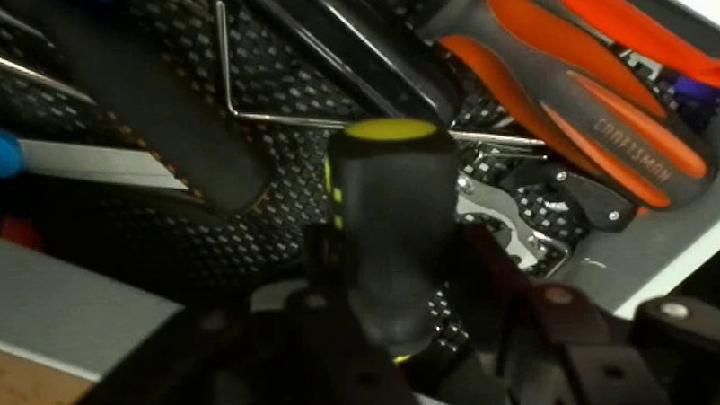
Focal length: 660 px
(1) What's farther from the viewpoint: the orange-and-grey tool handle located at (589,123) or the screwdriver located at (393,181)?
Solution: the orange-and-grey tool handle
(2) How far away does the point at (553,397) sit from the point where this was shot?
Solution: ~10.3 centimeters
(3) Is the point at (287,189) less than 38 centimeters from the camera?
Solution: yes
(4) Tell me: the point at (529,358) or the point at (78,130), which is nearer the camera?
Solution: the point at (529,358)
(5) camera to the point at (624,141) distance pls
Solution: ~23.6 centimeters
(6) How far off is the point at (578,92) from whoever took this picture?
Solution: ~23.3 centimeters
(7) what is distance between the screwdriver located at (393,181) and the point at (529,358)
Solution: ~5.6 centimeters
